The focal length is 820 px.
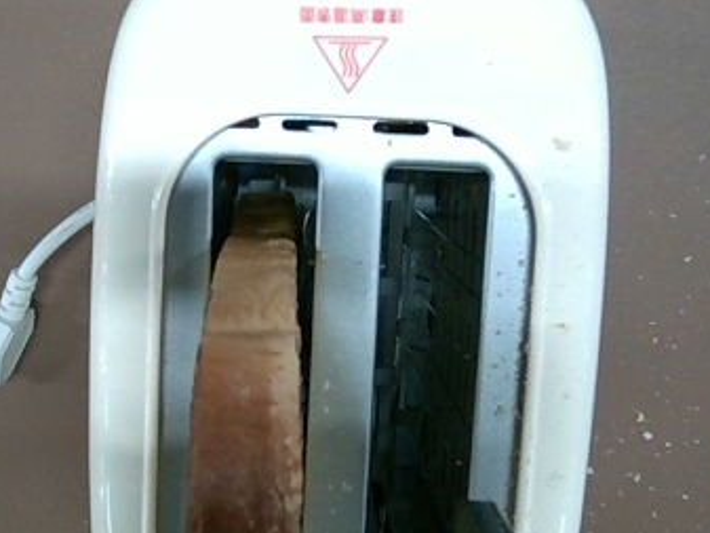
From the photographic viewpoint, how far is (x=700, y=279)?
0.371 m

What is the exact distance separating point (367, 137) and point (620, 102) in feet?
0.647

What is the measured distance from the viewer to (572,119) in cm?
19.5

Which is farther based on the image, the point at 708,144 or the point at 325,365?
the point at 708,144

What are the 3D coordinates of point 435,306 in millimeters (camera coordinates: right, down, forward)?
(23, 12, 251)

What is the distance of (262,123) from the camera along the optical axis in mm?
193

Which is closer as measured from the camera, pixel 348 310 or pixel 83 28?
pixel 348 310

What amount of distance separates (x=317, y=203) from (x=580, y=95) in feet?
0.222

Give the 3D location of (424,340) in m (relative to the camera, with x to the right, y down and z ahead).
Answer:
(0.021, 0.023, 0.264)

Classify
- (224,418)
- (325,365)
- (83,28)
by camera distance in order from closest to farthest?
(224,418), (325,365), (83,28)

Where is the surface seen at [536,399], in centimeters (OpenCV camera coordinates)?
(4.3, 3.2, 20.5)

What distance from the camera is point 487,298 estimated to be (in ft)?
0.670

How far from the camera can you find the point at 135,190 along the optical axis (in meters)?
0.192

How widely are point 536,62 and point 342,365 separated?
86mm

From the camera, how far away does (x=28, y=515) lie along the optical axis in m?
0.371

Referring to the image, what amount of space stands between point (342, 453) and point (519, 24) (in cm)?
11.3

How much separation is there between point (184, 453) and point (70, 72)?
0.661 feet

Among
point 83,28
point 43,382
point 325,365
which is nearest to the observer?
point 325,365

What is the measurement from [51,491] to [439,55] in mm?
284

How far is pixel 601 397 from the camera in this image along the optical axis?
378mm

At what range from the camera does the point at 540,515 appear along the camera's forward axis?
210mm

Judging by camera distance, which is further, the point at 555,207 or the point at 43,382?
the point at 43,382

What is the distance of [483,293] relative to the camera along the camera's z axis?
0.676 feet
